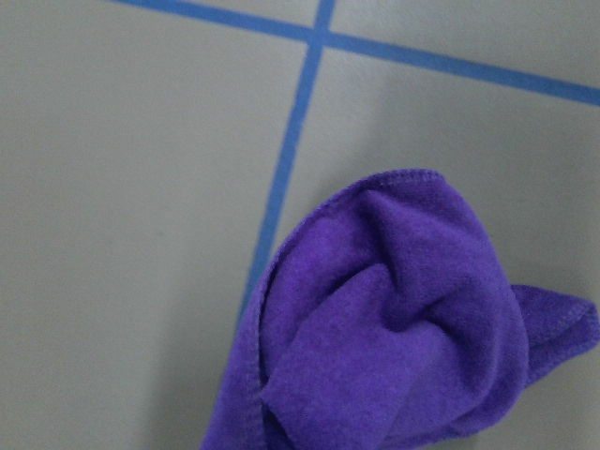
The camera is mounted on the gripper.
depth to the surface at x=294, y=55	26.5 cm
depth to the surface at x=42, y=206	27.2 cm
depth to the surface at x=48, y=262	26.8 cm
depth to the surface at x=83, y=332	26.2 cm
